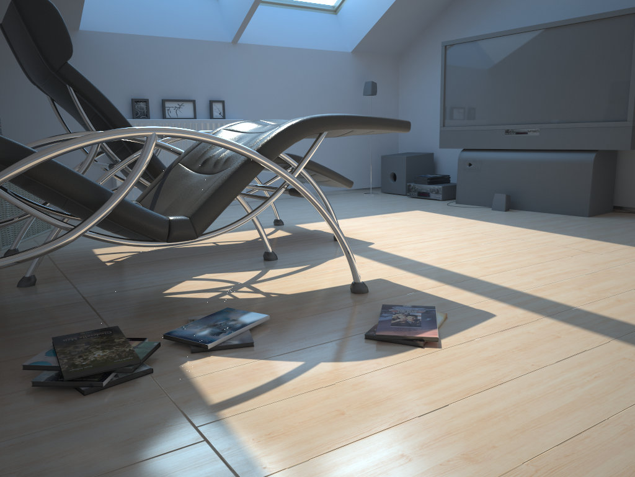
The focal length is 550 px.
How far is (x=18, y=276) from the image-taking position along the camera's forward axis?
8.60 ft

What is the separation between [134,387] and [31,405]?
0.24m

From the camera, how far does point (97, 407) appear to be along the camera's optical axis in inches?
52.1

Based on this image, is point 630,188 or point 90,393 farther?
point 630,188

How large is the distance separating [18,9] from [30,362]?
5.29ft

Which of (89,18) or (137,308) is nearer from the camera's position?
(137,308)

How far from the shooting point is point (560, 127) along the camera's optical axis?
166 inches

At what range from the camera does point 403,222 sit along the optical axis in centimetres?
401

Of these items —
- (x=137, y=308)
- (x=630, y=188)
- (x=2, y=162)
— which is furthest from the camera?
(x=630, y=188)

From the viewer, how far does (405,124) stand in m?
2.36

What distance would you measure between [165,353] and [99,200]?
1.68 feet

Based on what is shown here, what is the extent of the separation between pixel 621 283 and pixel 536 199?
2194mm

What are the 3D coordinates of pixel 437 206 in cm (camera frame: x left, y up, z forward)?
(-106, 28, 486)

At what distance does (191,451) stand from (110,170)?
1.78 m

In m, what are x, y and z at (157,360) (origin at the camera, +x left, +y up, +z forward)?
(0.47, -0.35, 1.60)

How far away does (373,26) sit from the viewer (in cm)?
552

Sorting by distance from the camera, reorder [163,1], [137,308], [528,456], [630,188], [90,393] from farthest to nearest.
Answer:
[163,1]
[630,188]
[137,308]
[90,393]
[528,456]

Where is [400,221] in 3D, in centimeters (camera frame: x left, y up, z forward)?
(-62, 13, 406)

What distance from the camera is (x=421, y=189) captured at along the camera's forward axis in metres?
5.41

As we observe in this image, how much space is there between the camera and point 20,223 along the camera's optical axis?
350 centimetres

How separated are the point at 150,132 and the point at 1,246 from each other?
209 cm

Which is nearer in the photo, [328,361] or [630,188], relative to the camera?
[328,361]

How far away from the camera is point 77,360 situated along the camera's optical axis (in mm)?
1457
